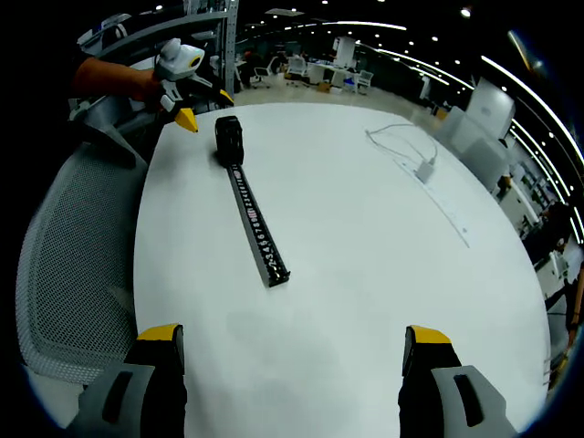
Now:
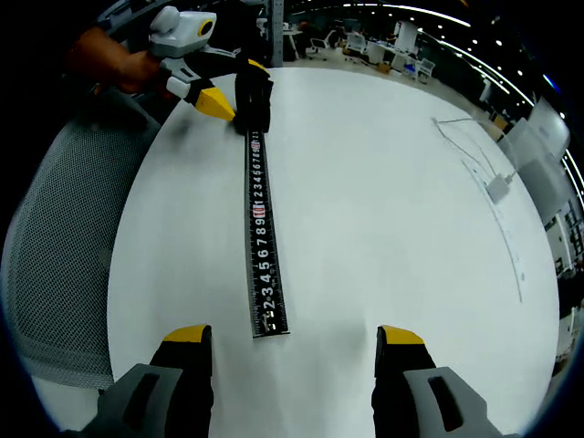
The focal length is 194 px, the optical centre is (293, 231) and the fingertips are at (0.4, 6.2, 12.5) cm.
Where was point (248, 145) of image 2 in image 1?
[232, 174]
